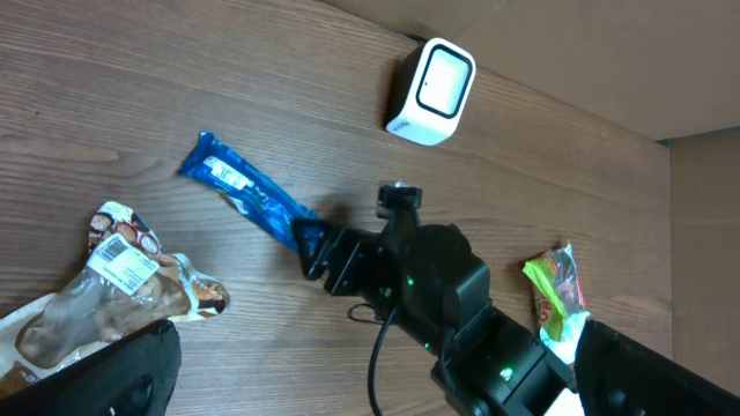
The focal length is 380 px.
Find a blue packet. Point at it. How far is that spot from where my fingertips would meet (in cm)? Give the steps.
Where the fingertips would meet: pixel (368, 341), depth ≈ 9.5 cm
Blue packet: pixel (214, 165), depth ≈ 39.8 cm
Ahead = object depth − fingertip depth = 39.8 − 9.5 = 30.3 cm
Right of the fingertips ≈ -16.7 cm
Down from the fingertips ≈ -8.0 cm
Distance = √(ahead² + right² + down²) = √(30.3² + (-16.7)² + (-8.0)²) = 35.5 cm
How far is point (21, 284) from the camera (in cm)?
34.4
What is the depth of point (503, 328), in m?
0.311
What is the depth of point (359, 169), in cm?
52.0
